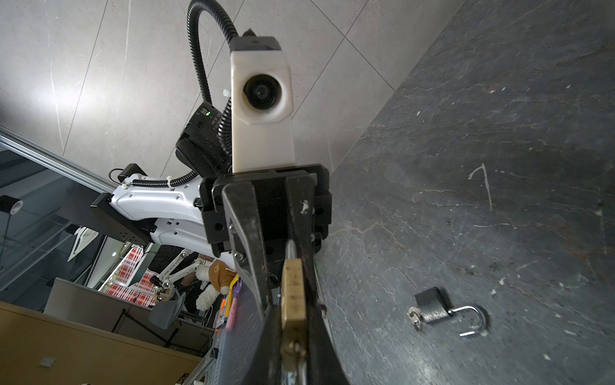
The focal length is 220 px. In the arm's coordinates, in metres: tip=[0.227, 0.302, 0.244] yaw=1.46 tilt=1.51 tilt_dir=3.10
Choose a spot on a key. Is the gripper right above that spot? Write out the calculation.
Key: pixel (292, 350)
Going straight down, the gripper lands: below the picture
Gap right in the picture ~ 0.009 m
Gap up in the picture ~ -0.017 m (measured in the arm's xy plane; from this camera angle, the point appears above the landing spot)
Picture right, in the arm's axes = (cos(yaw), sin(yaw)) = (cos(1.46), sin(1.46)) = (0.111, 0.994)
Picture up, in the arm's axes = (-sin(yaw), cos(yaw)) = (-0.994, 0.111)
Move = gap right * picture right + gap up * picture up = 0.009 * (0.111, 0.994) + (-0.017) * (-0.994, 0.111) = (0.018, 0.007) m
New position = tip + move = (0.227, 0.302) + (0.018, 0.007) = (0.245, 0.309) m
Distance to move = sqrt(0.018**2 + 0.007**2) = 0.019 m
Lined up (within 0.02 m)? 0.019 < 0.02, so yes
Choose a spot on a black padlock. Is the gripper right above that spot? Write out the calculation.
Black padlock: pixel (432, 305)
Going straight down, the gripper lands: below the picture
Gap right in the picture ~ -0.009 m
Gap up in the picture ~ 0.093 m
Picture right, in the arm's axes = (cos(yaw), sin(yaw)) = (cos(1.46), sin(1.46)) = (0.111, 0.994)
Picture up, in the arm's axes = (-sin(yaw), cos(yaw)) = (-0.994, 0.111)
Move = gap right * picture right + gap up * picture up = -0.009 * (0.111, 0.994) + 0.093 * (-0.994, 0.111) = (-0.093, 0.001) m
New position = tip + move = (0.227, 0.302) + (-0.093, 0.001) = (0.134, 0.303) m
Distance to move = sqrt((-0.093)**2 + 0.001**2) = 0.093 m
Lined up (within 0.02 m)? 0.093 >= 0.02, so no
